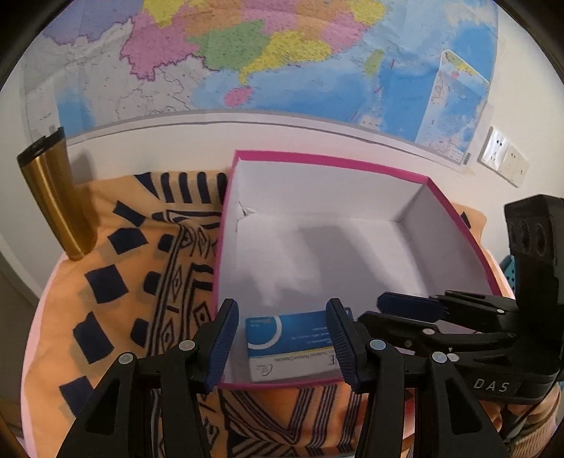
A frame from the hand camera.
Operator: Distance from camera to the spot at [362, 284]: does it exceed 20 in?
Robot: No.
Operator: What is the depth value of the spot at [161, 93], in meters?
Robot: Seen from the camera, the spot at [161, 93] lies at a depth of 0.205 m.
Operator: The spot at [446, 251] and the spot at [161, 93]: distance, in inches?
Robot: The direct distance between the spot at [446, 251] and the spot at [161, 93] works out to 17.9 in.
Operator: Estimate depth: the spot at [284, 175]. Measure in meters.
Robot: Relative to the camera, the spot at [284, 175] sits at a depth of 0.267 m.
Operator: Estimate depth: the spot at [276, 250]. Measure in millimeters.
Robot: The depth of the spot at [276, 250] is 280 mm.
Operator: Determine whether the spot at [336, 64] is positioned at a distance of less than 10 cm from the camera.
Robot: No.
